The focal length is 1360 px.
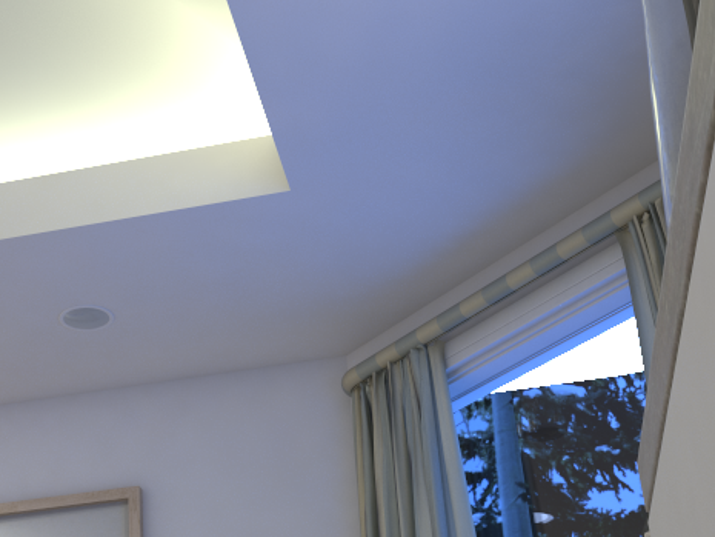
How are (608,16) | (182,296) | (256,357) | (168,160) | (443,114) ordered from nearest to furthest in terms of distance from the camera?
1. (608,16)
2. (443,114)
3. (168,160)
4. (182,296)
5. (256,357)

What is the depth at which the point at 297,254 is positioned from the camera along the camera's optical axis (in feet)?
10.4

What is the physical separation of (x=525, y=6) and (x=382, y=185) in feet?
1.91

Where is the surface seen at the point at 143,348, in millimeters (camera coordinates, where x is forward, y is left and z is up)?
(3506, 554, -206)

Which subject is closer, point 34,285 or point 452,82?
point 452,82

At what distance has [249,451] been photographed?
11.7ft

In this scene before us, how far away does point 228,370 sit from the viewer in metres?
3.66

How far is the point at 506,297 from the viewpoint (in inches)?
124

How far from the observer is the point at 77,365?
355 centimetres

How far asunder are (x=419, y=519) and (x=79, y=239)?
1.01 meters

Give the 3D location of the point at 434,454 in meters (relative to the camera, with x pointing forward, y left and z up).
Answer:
(3.18, -0.18, -0.43)

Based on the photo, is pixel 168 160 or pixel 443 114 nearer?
pixel 443 114

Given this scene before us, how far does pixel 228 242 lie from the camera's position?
10.1ft

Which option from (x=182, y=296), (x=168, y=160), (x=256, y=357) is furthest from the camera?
(x=256, y=357)

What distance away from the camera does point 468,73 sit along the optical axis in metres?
2.65

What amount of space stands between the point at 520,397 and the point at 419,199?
1.81 feet

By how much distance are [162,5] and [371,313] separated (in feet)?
3.10

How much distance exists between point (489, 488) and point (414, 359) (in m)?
0.36

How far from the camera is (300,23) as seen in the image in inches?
97.1

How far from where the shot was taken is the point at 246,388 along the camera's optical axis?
144 inches

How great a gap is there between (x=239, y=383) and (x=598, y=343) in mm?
1037

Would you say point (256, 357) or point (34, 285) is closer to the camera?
point (34, 285)

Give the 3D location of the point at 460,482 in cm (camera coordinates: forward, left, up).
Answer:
(314, -24, -49)
